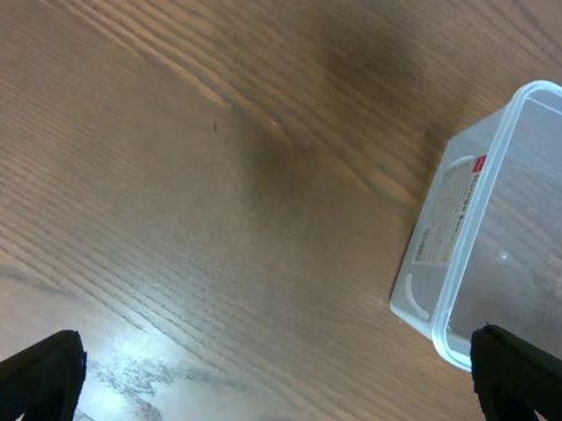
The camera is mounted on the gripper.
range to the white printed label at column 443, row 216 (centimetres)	26.7
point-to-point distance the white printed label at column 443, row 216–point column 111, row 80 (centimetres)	27.1
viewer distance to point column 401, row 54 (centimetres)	33.1
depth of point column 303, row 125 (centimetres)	31.5
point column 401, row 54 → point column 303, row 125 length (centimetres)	11.1
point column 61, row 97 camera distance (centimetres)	29.3
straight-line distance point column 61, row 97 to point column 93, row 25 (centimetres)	6.3
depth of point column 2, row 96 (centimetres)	28.8
